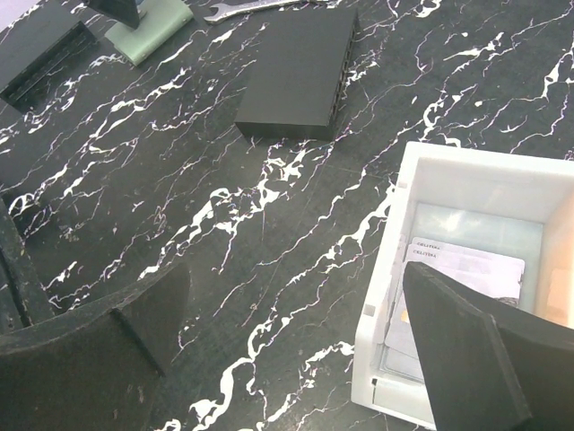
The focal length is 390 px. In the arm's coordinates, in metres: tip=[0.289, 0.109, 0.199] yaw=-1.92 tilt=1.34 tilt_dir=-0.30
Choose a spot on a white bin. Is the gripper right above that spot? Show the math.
White bin: at (507, 204)
Where the gripper would land: (344, 341)
Gap right in the image ~ 0.134 m
Gap up in the image ~ 0.087 m
Image right, in the arm's axes = (cos(yaw), sin(yaw)) = (cos(-1.92), sin(-1.92)) = (-0.342, -0.940)
Image up, in the arm's axes = (-sin(yaw), cos(yaw)) = (0.940, -0.342)
Move = gap right * image right + gap up * image up = 0.134 * (-0.342, -0.940) + 0.087 * (0.940, -0.342) = (0.036, -0.156) m
New position = tip + move = (0.289, 0.109) + (0.036, -0.156) = (0.325, -0.047) m
Length of the move = sqrt(0.036**2 + (-0.156)**2) = 0.160 m
Lined up (within 0.02 m)? 0.160 >= 0.02, so no
